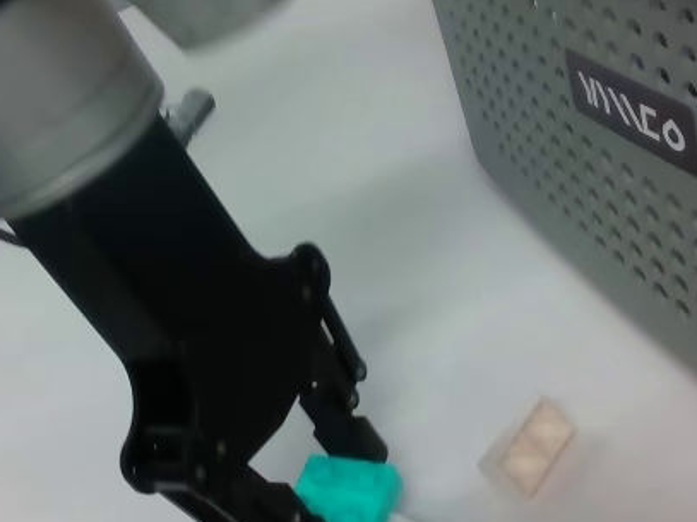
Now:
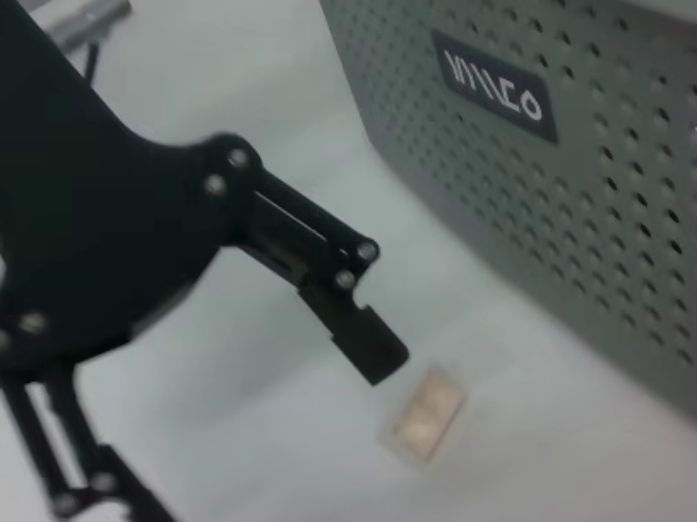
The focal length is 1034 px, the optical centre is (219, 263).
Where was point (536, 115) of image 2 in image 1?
[679, 146]
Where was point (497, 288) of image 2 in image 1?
[610, 319]
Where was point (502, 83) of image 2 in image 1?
[642, 109]
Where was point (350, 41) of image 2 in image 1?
[467, 56]
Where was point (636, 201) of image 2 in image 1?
out of view
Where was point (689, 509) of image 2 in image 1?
out of view
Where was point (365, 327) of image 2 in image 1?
moved
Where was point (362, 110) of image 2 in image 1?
[471, 126]
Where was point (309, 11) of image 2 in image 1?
[413, 20]
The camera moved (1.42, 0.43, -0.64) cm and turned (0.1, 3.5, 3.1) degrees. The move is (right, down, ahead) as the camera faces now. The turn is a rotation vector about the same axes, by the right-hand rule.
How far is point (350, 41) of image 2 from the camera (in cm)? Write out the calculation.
Same point in image 1: (467, 56)
Lens distortion: small
Corrected for the turn = (467, 56) rotated by (-0.1, -3.5, -3.1) degrees = (390, 49)
Shift in x = 390 - 350 = 40 px
Pixels from centre = 390 - 219 = 171 px
Depth = (focal length * move right - pixels from centre * move ahead) / shift = (1034 * 1.42 - 171 * (-0.64)) / 40 = (1468.28 - (-109.44)) / 40 = 1577.72 / 40 = 39.4 cm
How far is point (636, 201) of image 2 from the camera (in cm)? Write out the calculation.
Same point in image 1: out of view, so can't triangulate
Depth ≈ 27.0 cm
